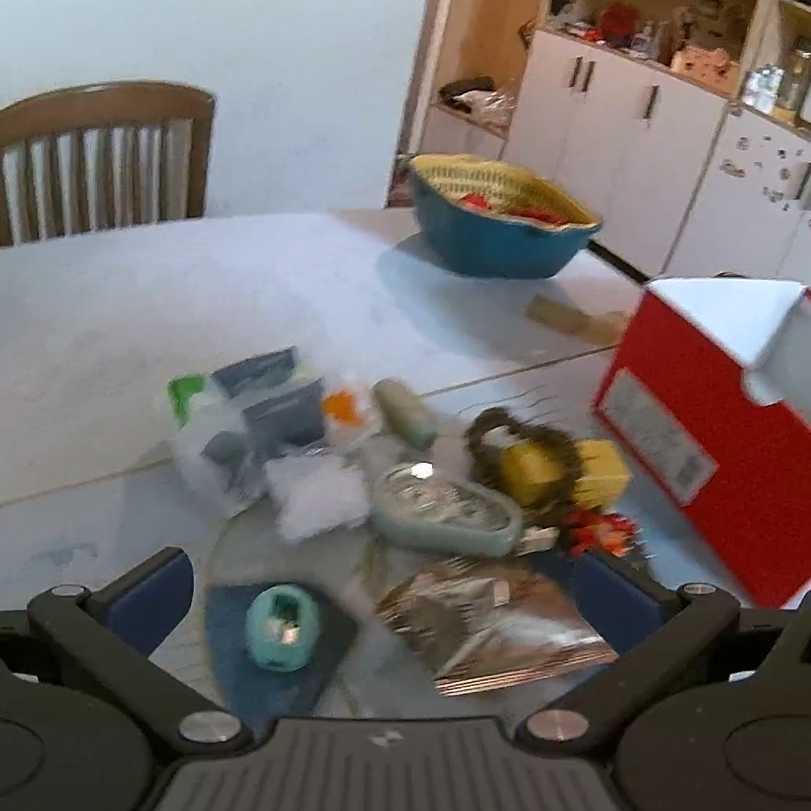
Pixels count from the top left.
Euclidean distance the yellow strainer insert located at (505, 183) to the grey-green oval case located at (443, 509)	45.1 cm
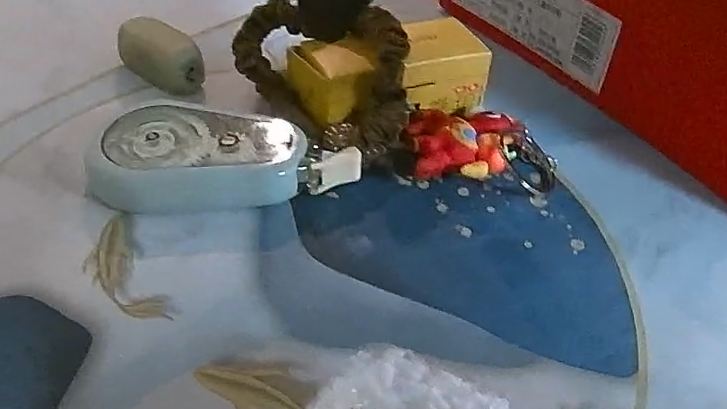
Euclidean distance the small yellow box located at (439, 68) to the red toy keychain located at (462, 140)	3.2 cm
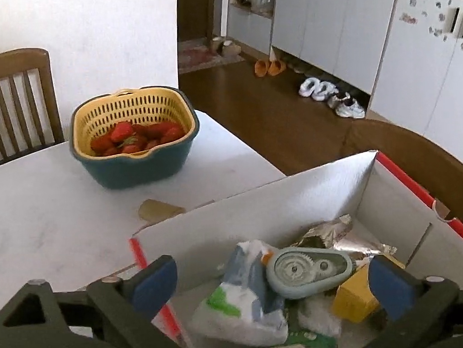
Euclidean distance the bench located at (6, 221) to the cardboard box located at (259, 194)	36.0 cm
